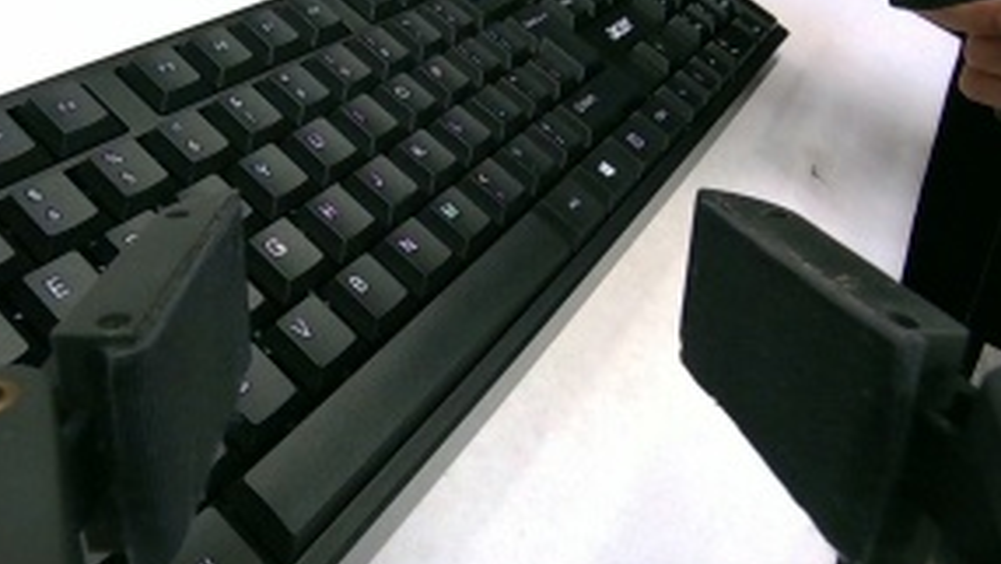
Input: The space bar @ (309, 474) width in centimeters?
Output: 1.7 cm
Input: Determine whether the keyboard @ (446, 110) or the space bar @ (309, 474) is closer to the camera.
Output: The space bar
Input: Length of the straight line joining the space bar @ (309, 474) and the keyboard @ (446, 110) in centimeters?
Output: 12.4 cm
